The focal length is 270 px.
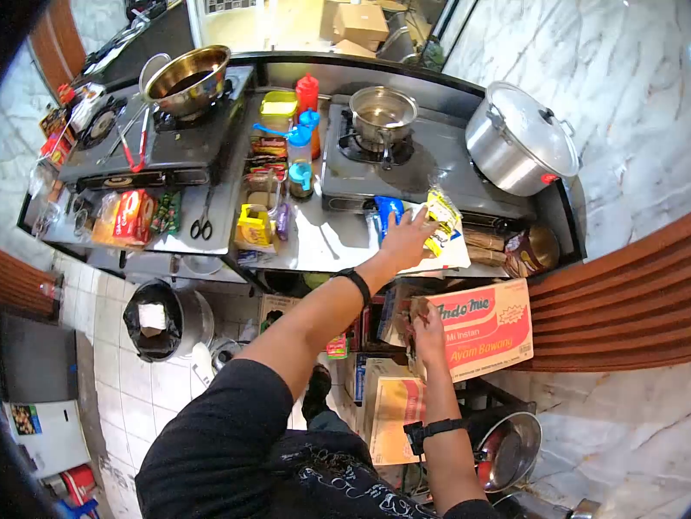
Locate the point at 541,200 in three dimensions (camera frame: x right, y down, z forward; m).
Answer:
(0.640, -0.191, 0.682)

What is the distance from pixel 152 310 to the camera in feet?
2.52

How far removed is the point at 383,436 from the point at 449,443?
437 mm

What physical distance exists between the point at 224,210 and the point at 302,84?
1.313 ft

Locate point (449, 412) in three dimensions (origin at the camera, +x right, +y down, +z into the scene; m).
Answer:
(0.185, 0.287, 0.406)

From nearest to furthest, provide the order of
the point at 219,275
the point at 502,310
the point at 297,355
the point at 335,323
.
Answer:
the point at 297,355 → the point at 335,323 → the point at 502,310 → the point at 219,275

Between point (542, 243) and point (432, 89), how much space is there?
0.69 m

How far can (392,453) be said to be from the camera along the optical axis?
0.69 m

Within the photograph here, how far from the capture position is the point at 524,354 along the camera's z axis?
0.59 meters

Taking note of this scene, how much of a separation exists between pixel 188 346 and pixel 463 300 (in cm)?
116.4

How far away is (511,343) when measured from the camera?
597mm

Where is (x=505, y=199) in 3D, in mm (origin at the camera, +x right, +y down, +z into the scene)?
(506, -191, 721)

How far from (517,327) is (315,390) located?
94.9 centimetres

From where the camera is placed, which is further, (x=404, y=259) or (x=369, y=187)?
(x=369, y=187)

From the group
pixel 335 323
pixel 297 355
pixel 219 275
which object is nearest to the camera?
pixel 297 355

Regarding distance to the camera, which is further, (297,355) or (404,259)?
(404,259)

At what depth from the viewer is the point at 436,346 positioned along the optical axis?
48.7 cm

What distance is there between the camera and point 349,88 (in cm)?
76.2

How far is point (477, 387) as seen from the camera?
110.1 centimetres

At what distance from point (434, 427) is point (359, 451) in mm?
257

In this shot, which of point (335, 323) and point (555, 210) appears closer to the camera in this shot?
point (335, 323)

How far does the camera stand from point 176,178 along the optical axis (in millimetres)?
535

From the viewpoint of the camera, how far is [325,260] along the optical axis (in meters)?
0.71
